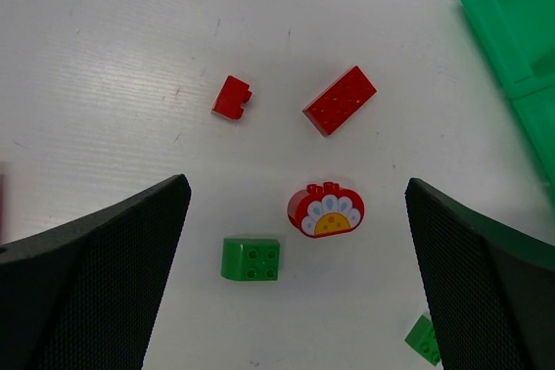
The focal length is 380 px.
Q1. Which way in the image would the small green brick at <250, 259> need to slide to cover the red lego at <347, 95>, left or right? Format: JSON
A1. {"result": "right"}

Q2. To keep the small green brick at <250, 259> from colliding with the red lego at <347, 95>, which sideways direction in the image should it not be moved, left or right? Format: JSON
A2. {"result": "right"}

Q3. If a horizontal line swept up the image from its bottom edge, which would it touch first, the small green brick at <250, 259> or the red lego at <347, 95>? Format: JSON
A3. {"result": "the small green brick"}

